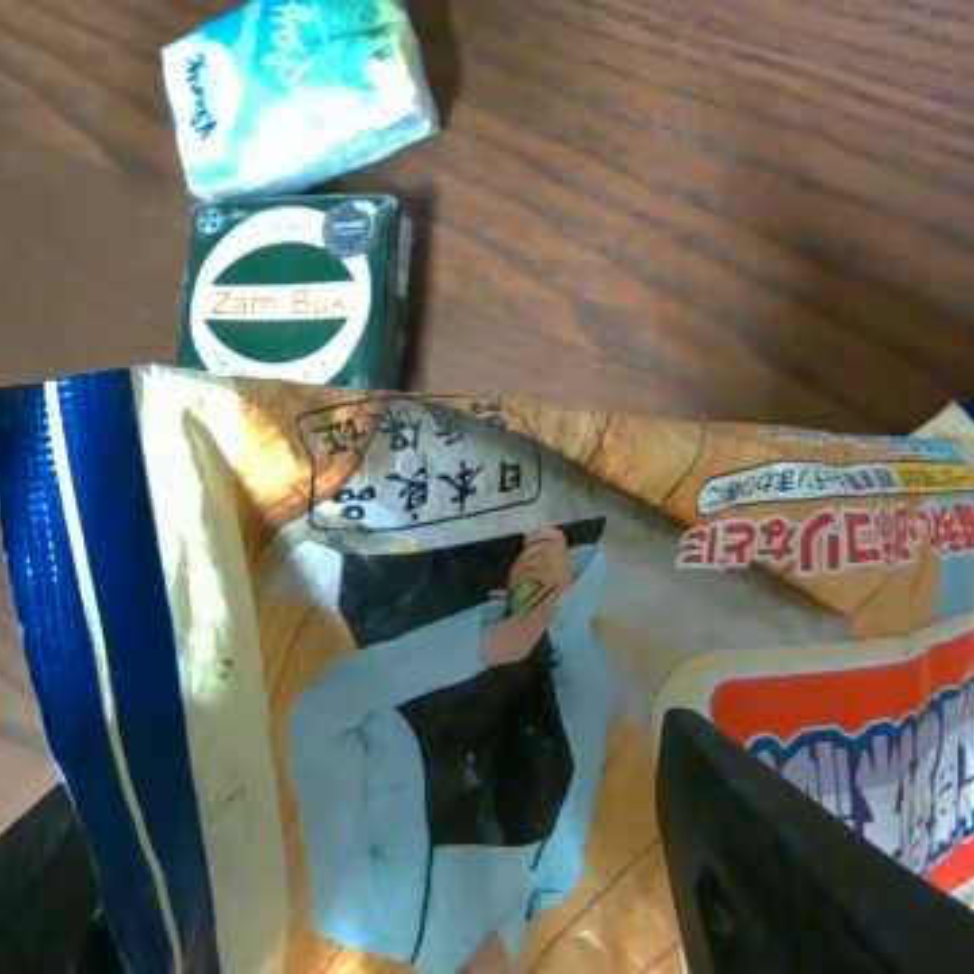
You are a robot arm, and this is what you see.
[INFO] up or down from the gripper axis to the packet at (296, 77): up
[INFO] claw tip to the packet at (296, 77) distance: 8.3 inches
